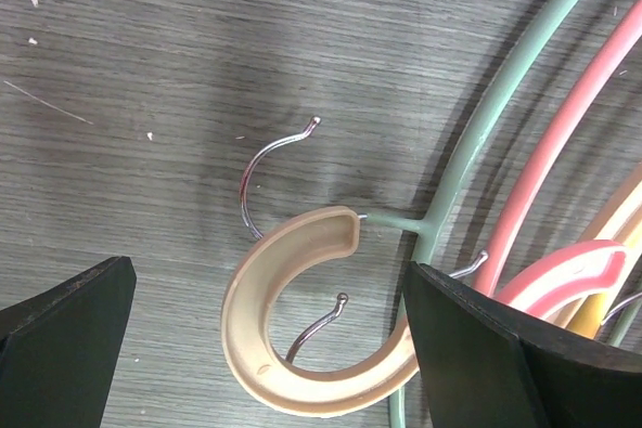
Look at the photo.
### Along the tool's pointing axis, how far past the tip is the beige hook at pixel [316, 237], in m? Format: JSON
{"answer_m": 0.006}

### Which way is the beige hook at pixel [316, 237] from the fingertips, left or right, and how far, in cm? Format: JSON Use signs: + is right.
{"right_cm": 1.6}

